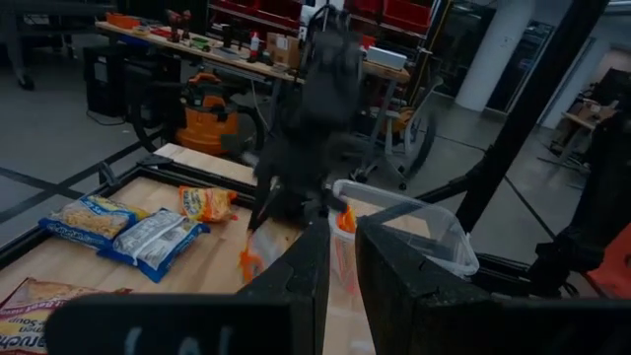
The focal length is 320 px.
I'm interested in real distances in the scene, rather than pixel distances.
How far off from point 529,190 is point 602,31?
279.6 cm

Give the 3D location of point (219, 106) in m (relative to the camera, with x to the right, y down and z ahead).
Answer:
(-0.731, -0.553, 2.370)

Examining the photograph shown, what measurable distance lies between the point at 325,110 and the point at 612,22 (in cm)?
610.0

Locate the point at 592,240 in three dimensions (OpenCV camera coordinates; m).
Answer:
(0.567, 0.123, 0.652)

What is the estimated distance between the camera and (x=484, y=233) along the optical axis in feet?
8.58

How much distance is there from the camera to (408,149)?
2.85 metres

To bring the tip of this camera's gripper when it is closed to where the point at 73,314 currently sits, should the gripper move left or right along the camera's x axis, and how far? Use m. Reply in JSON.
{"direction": "left", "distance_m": 0.036}

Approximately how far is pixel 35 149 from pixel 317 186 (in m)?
2.59

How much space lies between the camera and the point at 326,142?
0.36 metres

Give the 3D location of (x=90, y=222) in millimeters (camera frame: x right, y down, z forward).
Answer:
(-379, 70, 527)

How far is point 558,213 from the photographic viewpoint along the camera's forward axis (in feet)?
10.93

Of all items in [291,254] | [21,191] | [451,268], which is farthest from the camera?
[21,191]

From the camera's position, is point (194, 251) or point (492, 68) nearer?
point (194, 251)

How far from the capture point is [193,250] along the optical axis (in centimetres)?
58.5

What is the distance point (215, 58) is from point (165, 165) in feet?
7.02

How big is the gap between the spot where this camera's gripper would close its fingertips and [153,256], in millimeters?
505

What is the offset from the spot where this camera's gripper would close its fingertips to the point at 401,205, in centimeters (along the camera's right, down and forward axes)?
(16.4, 3.3, 55.2)

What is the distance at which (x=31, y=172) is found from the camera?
1935 mm

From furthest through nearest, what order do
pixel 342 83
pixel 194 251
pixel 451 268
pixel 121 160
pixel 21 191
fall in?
pixel 121 160 > pixel 21 191 > pixel 194 251 > pixel 451 268 > pixel 342 83

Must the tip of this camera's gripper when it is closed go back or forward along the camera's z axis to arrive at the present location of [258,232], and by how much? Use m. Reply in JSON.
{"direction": "forward", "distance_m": 0.323}

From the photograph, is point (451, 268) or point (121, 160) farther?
point (121, 160)

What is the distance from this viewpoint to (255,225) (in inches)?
16.74

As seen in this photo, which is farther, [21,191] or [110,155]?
[110,155]

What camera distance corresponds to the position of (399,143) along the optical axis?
2852mm

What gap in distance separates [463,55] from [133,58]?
447.9 centimetres

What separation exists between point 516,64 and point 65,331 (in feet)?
19.68

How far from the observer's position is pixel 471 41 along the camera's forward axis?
4770 mm
